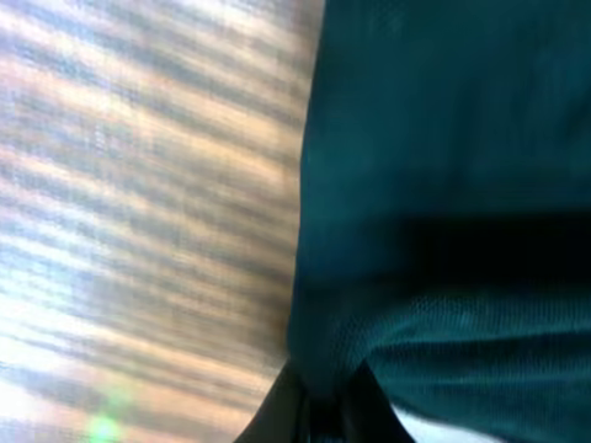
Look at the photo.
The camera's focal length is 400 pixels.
Depth to point (552, 188), please.
(A) 81 millimeters (B) 362 millimeters (C) 171 millimeters
(A) 81 millimeters
What's the 3D distance point (552, 188) to point (273, 206)?
(A) 105 millimeters (B) 60 millimeters
(B) 60 millimeters
Point (41, 30) — depth?
(A) 141 millimeters (B) 71 millimeters
(B) 71 millimeters
Quick one: depth of point (325, 64)?
(A) 70 millimeters (B) 16 millimeters (C) 146 millimeters (D) 33 millimeters
(A) 70 millimeters
distance from camera to point (489, 209)?
(A) 84 millimeters (B) 148 millimeters (C) 48 millimeters (D) 27 millimeters
(A) 84 millimeters
I'd like the distance from the camera to point (253, 142).
(A) 151 millimeters (B) 81 millimeters
(B) 81 millimeters
